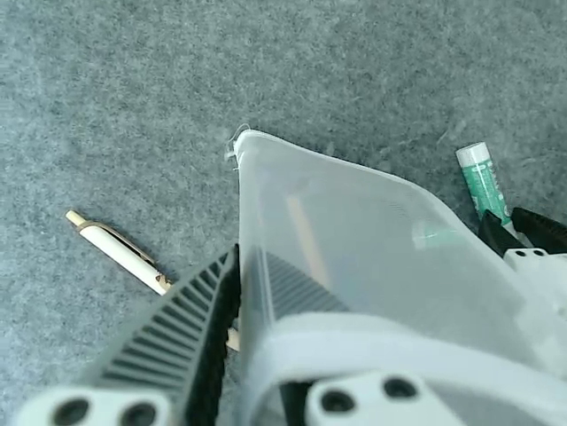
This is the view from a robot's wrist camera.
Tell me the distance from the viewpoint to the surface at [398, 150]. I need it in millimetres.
255mm
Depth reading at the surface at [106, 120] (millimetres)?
242mm
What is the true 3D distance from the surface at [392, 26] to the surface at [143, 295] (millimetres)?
228mm
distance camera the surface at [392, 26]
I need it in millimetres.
251mm
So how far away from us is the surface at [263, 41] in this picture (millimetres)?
247mm
